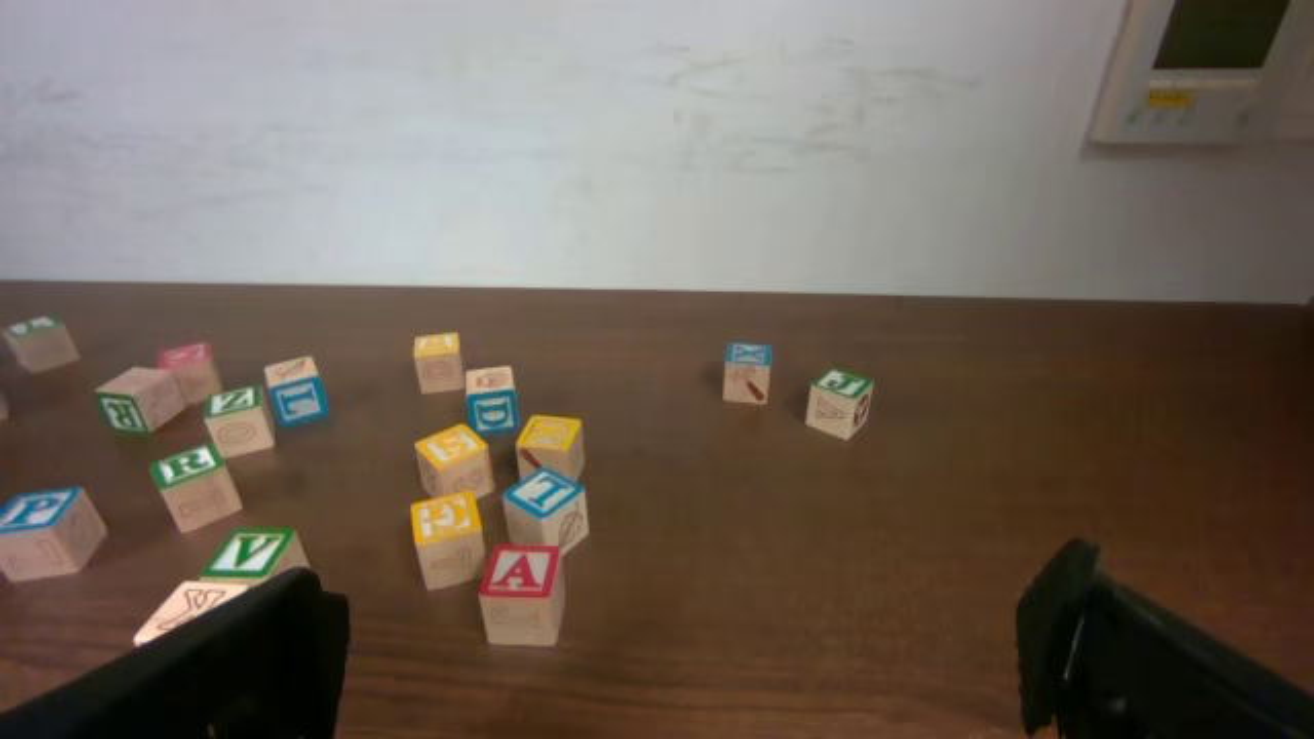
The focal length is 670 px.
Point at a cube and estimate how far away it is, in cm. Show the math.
Position in the image: (52, 526)
Edge pixels: (45, 491), (57, 576)
Size in pixels = sqrt((57 - 45)^2 + (576 - 491)^2) = 86 px
True size ≈ 4.2 cm
Depth = focal length * true size / size in pixels = 670 * 4.2 / 86 = 32.7 cm
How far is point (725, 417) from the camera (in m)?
0.448
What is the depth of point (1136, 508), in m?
0.367
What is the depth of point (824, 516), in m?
0.362
